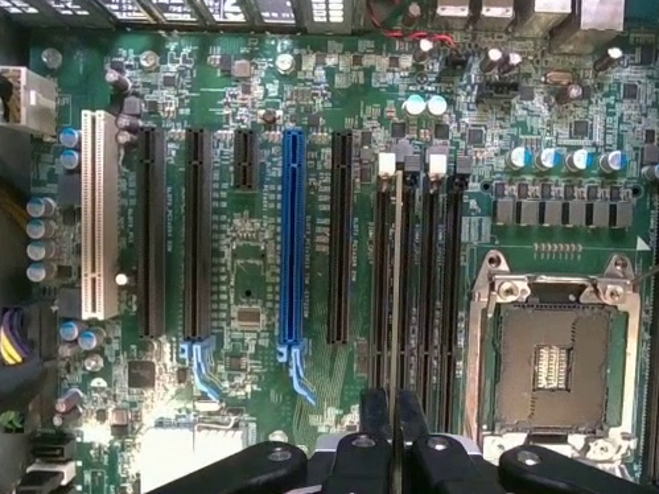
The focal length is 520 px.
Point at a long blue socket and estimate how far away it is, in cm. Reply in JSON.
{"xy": [291, 235], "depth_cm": 21.7}
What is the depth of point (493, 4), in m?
0.204
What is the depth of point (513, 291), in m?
0.223
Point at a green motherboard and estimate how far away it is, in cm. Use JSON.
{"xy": [247, 270], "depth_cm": 22.6}
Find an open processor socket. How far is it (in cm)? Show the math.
Position in the image: (547, 361)
Opposite edges: (466, 358), (635, 363)
Size in the image = sqrt((635 - 466)^2 + (363 - 358)^2) = 169 px
Real size: about 7.6 cm
Depth = focal length * real size / size in the image = 520 * 7.6 / 169 = 23.4 cm
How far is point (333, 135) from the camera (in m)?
0.214
